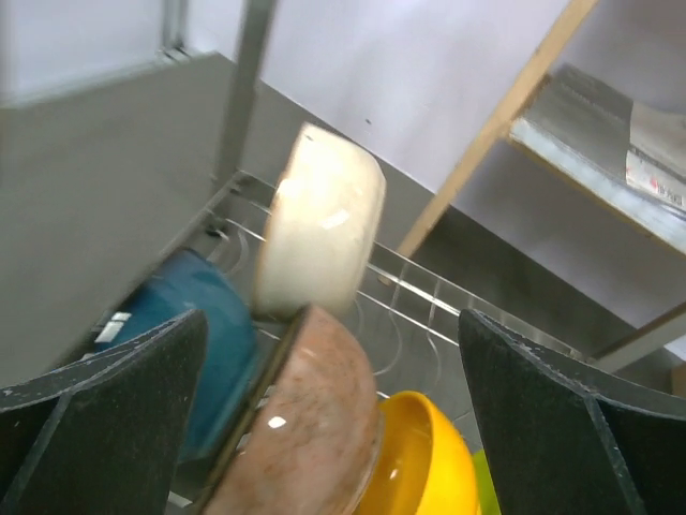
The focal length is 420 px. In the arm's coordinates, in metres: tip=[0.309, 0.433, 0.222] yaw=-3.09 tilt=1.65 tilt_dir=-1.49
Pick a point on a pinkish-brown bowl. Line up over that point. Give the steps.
Pinkish-brown bowl: at (306, 430)
Where the gripper would land: (298, 376)
Offset right in the picture ~ 0.008 m
Offset up in the picture ~ -0.018 m
Picture right, in the arm's axes = (cos(yaw), sin(yaw)) = (cos(-3.09), sin(-3.09)) = (-0.999, -0.052)
Picture up, in the arm's axes = (-sin(yaw), cos(yaw)) = (0.052, -0.999)
Move = offset right * picture right + offset up * picture up = 0.008 * (-0.999, -0.052) + (-0.018) * (0.052, -0.999) = (-0.009, 0.018) m
New position = tip + move = (0.309, 0.433) + (-0.009, 0.018) = (0.300, 0.451) m
Distance to move = sqrt((-0.009)**2 + 0.018**2) = 0.02012 m
Lined up before moving (within 0.02 m)? 0.02012 >= 0.02, so no
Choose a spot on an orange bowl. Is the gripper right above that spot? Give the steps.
Orange bowl: at (429, 462)
Where the gripper would land: (298, 376)
Offset right in the picture ~ 0.079 m
Offset up in the picture ~ -0.014 m
Picture right, in the arm's axes = (cos(yaw), sin(yaw)) = (cos(-3.09), sin(-3.09)) = (-0.999, -0.052)
Picture up, in the arm's axes = (-sin(yaw), cos(yaw)) = (0.052, -0.999)
Move = offset right * picture right + offset up * picture up = 0.079 * (-0.999, -0.052) + (-0.014) * (0.052, -0.999) = (-0.080, 0.010) m
New position = tip + move = (0.309, 0.433) + (-0.080, 0.010) = (0.229, 0.443) m
Distance to move = sqrt((-0.080)**2 + 0.010**2) = 0.081 m
Lined up (within 0.02 m)? 0.081 >= 0.02, so no
